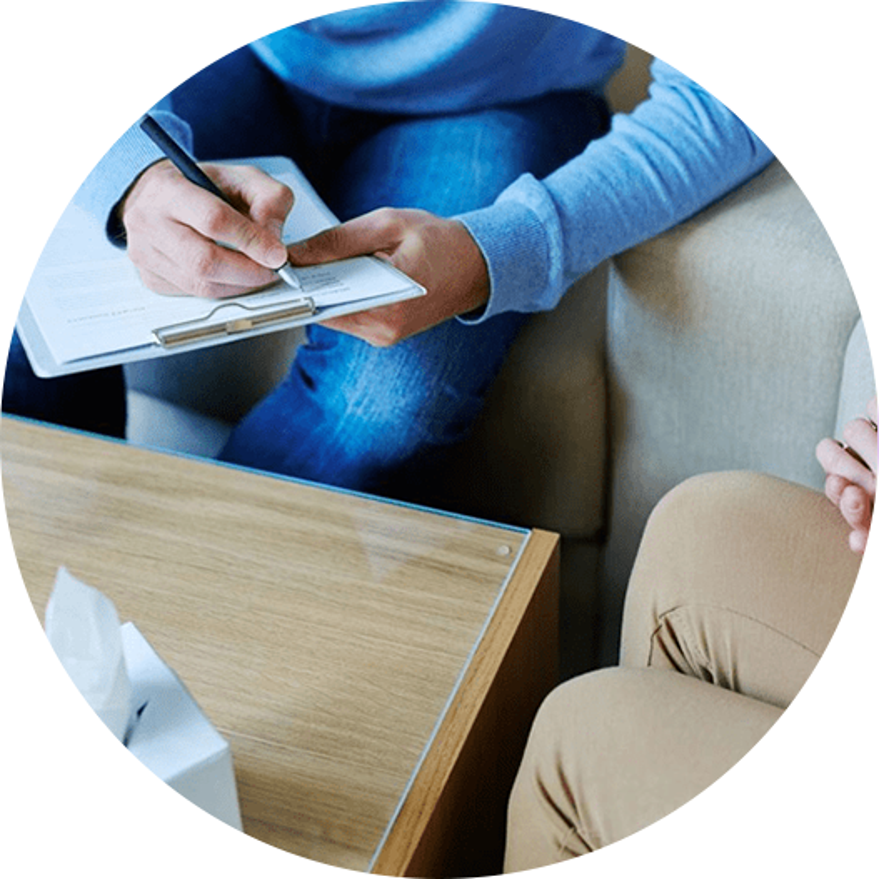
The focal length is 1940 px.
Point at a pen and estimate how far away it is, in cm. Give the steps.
Pixel: (199, 179)
Endpoints: (144, 117), (301, 289)
Size in the image = √((301 − 144)² + (289 − 117)²) = 233 px
Physical size ≈ 13.4 cm
Depth = focal length × physical size / size in the image = 1940 × 13.4 / 233 = 111.6 cm
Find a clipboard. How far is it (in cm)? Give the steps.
Pixel: (182, 311)
Endpoints: (19, 314), (422, 287)
Size in the image = √((422 − 19)² + (314 − 287)²) = 404 px
Physical size ≈ 22.9 cm
Depth = focal length × physical size / size in the image = 1940 × 22.9 / 404 = 110.0 cm
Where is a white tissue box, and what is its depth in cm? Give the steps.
Pixel: (177, 743)
Endpoints: (120, 629), (237, 849)
Size in the image = √((237 − 120)² + (849 − 629)²) = 249 px
Physical size ≈ 13.7 cm
Depth = focal length × physical size / size in the image = 1940 × 13.7 / 249 = 106.7 cm
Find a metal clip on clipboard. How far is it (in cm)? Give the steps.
Pixel: (231, 326)
Endpoints: (155, 339), (314, 307)
Size in the image = √((314 − 155)² + (339 − 307)²) = 162 px
Physical size ≈ 9.1 cm
Depth = focal length × physical size / size in the image = 1940 × 9.1 / 162 = 109.0 cm
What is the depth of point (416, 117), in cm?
111.1
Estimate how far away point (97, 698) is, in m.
1.05
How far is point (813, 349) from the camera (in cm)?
105.6
